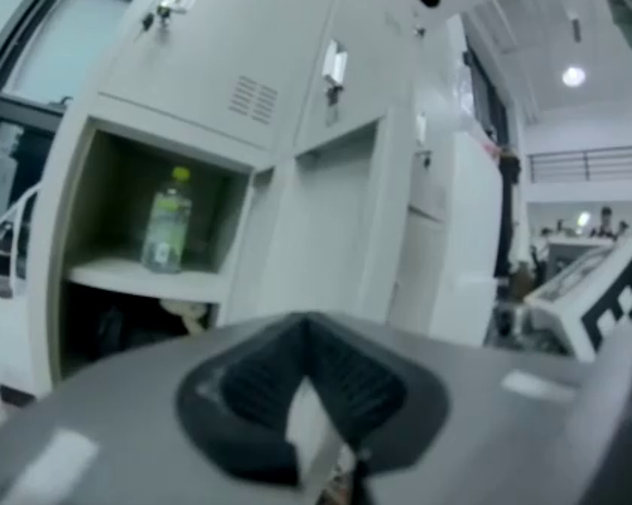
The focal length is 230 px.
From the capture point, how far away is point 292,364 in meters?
0.11

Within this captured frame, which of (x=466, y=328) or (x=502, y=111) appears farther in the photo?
(x=502, y=111)

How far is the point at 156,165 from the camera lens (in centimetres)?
38.1

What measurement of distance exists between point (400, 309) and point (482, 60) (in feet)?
17.42

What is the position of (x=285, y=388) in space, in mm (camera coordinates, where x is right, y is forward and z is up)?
(-13, 100, -63)

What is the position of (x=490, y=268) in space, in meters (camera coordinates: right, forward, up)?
(0.785, 0.904, -0.107)

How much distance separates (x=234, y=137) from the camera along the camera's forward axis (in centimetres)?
27.2

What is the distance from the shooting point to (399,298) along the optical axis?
544mm

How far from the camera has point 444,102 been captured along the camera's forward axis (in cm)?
59.2

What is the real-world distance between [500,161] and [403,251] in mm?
1504

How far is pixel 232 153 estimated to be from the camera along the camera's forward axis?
276 mm

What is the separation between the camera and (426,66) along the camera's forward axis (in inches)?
20.33

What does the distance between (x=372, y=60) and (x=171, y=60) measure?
0.42 metres

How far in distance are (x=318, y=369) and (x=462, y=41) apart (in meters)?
3.37

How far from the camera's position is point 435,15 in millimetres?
547

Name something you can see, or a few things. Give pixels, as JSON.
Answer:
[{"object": "clear bottle", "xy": [166, 227]}]

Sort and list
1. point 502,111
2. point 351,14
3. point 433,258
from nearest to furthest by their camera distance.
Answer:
point 351,14, point 433,258, point 502,111

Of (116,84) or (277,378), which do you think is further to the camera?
(116,84)
